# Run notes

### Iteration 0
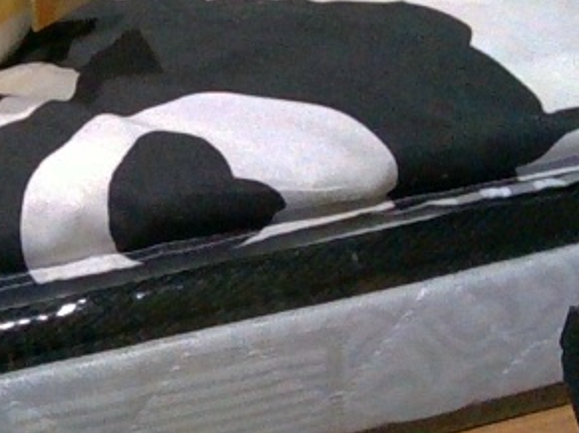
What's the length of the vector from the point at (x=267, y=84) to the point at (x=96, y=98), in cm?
6.3cm
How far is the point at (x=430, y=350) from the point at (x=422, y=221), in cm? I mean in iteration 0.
4.5cm

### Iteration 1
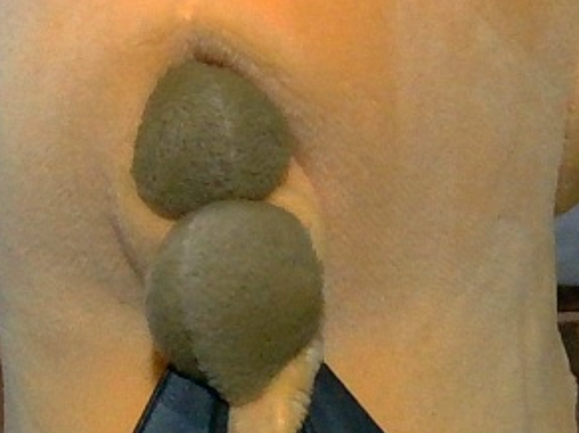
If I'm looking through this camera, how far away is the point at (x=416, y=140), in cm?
9.3cm

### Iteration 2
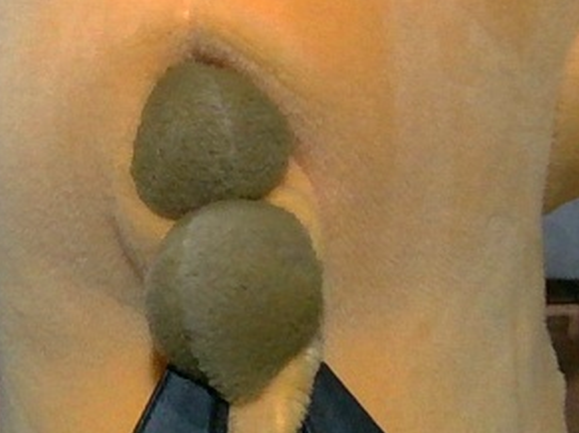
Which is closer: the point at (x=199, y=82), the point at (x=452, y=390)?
the point at (x=199, y=82)
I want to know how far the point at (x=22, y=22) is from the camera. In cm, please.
9.4cm
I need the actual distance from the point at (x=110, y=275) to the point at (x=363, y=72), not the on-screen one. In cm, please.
3.7cm
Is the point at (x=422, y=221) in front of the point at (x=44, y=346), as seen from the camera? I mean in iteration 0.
no

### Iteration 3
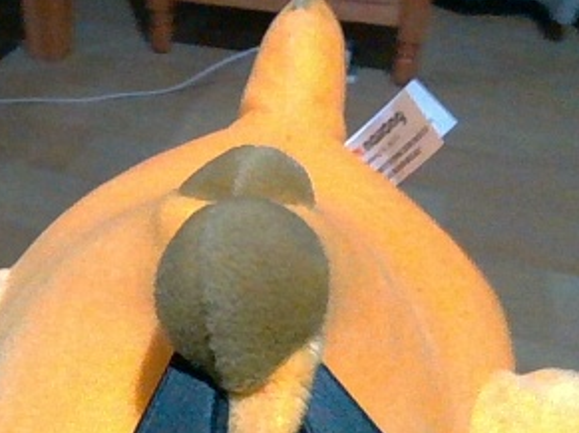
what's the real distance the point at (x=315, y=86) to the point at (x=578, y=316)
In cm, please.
79.4cm
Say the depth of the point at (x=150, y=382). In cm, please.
9.2cm
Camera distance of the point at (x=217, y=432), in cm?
8.0cm
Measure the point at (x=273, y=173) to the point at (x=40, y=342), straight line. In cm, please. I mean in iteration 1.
4.1cm
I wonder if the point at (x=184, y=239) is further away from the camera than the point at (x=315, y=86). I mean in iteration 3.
no
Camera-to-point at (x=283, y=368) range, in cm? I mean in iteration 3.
8.6cm
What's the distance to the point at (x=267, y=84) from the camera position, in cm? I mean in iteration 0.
28.6cm
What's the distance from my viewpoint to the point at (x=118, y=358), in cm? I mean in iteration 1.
9.3cm
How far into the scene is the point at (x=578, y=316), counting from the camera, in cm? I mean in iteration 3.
93.3cm
